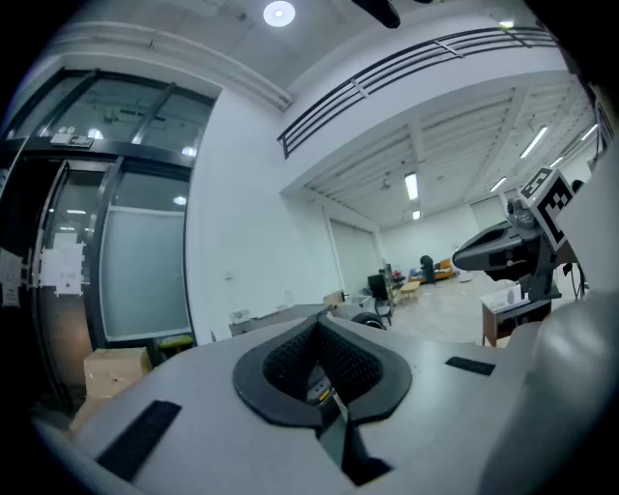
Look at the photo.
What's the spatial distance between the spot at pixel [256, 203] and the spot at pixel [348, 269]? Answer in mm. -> 2514 mm
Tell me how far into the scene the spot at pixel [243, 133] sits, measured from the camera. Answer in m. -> 1.82 m
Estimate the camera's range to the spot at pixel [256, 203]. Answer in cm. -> 176 cm
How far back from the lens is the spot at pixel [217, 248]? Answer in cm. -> 126 cm
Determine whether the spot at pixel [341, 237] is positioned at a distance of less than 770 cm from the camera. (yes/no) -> yes
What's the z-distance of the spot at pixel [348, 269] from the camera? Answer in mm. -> 3406 mm
